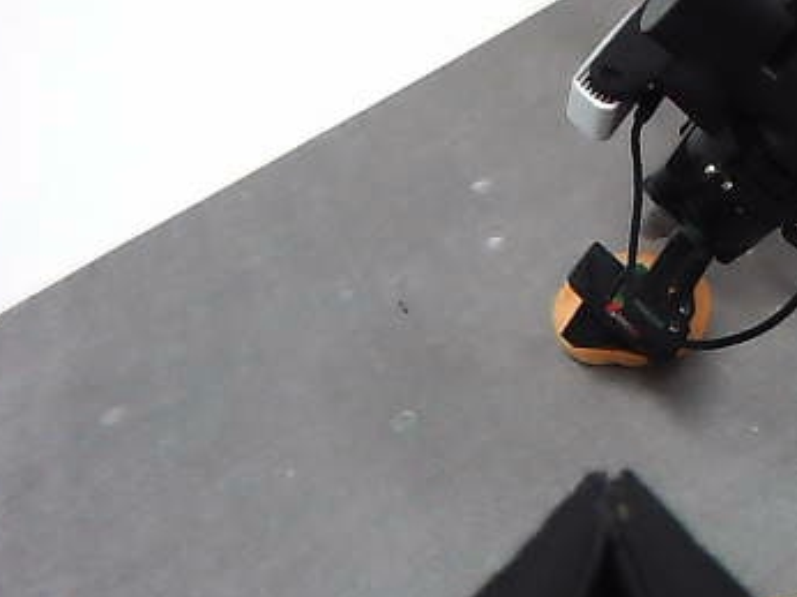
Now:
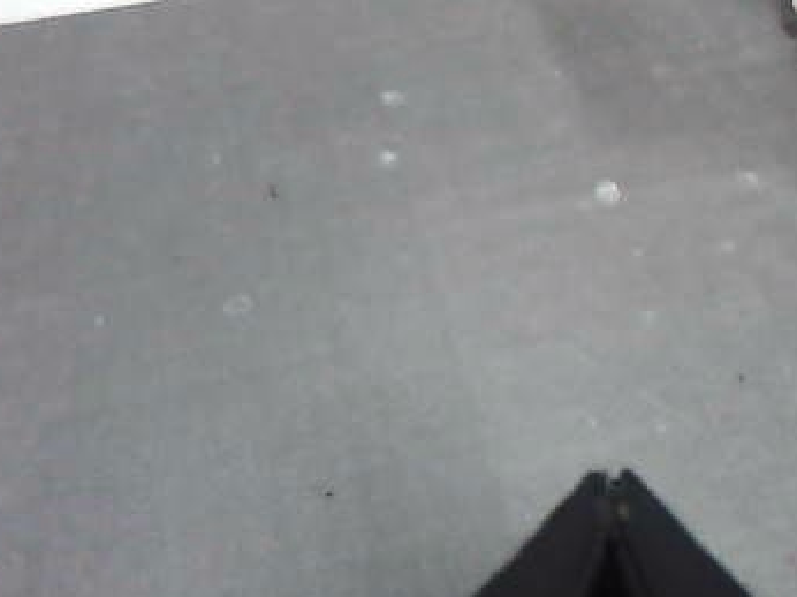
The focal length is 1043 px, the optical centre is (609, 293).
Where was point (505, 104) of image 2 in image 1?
[584, 155]
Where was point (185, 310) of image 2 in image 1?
[359, 439]
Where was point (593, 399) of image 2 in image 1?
[749, 407]
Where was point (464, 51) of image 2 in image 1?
[533, 119]
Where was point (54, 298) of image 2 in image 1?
[246, 465]
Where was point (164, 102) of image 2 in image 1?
[288, 259]
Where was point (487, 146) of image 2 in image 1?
[579, 199]
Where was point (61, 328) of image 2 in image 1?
[260, 490]
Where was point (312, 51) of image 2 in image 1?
[399, 168]
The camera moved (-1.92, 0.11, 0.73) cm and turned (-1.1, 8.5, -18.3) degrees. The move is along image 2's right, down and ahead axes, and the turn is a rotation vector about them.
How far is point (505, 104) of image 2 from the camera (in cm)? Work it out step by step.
Same point in image 1: (584, 155)
Lens distortion: small
With the camera's turn undone = (584, 155) rotated by (1.1, -8.5, 18.3) degrees = (479, 108)
Disparity in x = 479 − 505 = -26 px
Pixels from centre = 479 − 609 = -130 px
Depth = (focal length × move right − pixels from centre × move ahead) ÷ disparity = (1043 × (-1.92) − (-130) × 0.73) ÷ (-26) = (-2002.56 − (-94.9)) ÷ (-26) = -1907.66 ÷ (-26) = 73.4 cm
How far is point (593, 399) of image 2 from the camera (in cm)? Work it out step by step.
Same point in image 1: (749, 407)
Lens distortion: small
With the camera's turn undone = (749, 407) rotated by (1.1, -8.5, 18.3) degrees = (557, 400)
Disparity in x = 557 − 593 = -36 px
Pixels from centre = 557 − 609 = -52 px
Depth = (focal length × move right − pixels from centre × move ahead) ÷ disparity = (1043 × (-1.92) − (-52) × 0.73) ÷ (-36) = (-2002.56 − (-37.96)) ÷ (-36) = -1964.6 ÷ (-36) = 54.6 cm
